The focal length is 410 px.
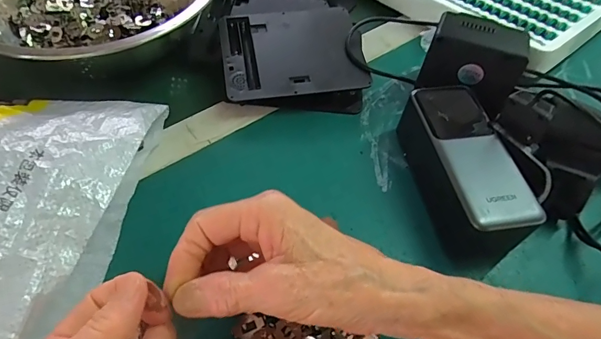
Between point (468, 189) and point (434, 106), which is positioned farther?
point (434, 106)

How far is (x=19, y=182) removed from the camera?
233 millimetres

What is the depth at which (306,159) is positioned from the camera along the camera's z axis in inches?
13.93

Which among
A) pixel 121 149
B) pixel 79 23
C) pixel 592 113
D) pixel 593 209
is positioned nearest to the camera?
pixel 121 149

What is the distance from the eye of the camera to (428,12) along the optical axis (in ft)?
1.510

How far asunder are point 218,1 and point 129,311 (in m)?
0.368

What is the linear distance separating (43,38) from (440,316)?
44.8cm

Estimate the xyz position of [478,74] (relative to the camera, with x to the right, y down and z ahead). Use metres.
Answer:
(0.152, -0.081, 0.355)

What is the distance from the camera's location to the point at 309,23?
41.7 centimetres

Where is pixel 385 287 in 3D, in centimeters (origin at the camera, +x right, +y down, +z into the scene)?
(4.0, 5.6, 19.8)

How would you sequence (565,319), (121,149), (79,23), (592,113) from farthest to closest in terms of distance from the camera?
(79,23)
(592,113)
(121,149)
(565,319)

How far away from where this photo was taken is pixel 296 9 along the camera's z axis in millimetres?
426

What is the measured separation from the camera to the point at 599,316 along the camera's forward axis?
230 millimetres

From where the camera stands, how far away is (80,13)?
0.430 metres

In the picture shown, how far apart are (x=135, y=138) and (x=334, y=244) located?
0.554ft

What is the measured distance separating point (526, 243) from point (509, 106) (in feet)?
0.340

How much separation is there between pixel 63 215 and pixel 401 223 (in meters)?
0.236

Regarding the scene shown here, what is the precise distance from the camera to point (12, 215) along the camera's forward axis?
0.223 m

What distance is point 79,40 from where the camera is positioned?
415 millimetres

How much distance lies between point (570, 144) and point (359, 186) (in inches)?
6.56

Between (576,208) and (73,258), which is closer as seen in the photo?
(73,258)

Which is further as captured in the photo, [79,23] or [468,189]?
[79,23]

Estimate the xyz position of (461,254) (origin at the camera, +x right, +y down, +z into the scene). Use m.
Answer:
(0.119, 0.062, 0.310)
